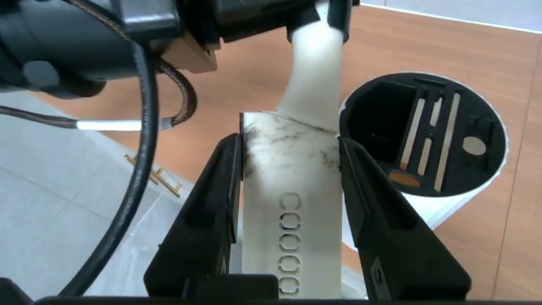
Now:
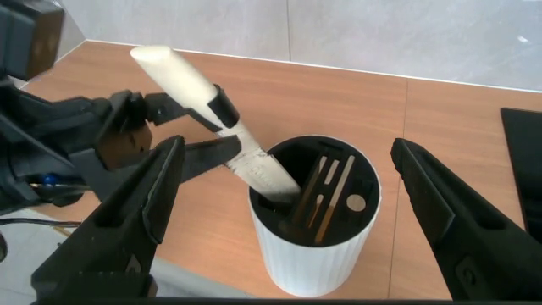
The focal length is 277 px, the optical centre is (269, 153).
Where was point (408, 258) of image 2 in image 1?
[523, 250]
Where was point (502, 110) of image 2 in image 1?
out of view
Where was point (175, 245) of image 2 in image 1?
hidden
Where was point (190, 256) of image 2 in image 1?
hidden
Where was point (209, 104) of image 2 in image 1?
moved
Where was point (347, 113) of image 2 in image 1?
[451, 73]
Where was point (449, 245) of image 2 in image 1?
on the gripper
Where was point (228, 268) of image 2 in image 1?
hidden
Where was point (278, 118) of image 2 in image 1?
[365, 71]
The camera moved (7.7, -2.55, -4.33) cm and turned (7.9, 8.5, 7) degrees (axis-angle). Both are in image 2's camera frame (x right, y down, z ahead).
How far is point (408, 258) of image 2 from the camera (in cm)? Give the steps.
Match in image 1: (523, 250)
Lens distortion: small
Without the rotation = (523, 250) rotated by (-7.9, -8.5, -7) degrees = (477, 253)
Disparity in x = 477 - 408 = 69 px
Pixels from centre = 477 - 269 = 208 px
Depth = (focal length × move right - pixels from centre × move ahead) / disparity = (277 × 7.7 - 208 × (-4.33)) / 69 = (2132.9 - (-900.64)) / 69 = 3033.54 / 69 = 44.0 cm
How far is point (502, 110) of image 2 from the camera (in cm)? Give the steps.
Match in image 1: out of view, so can't triangulate
Depth by eye ≈ 59.3 cm
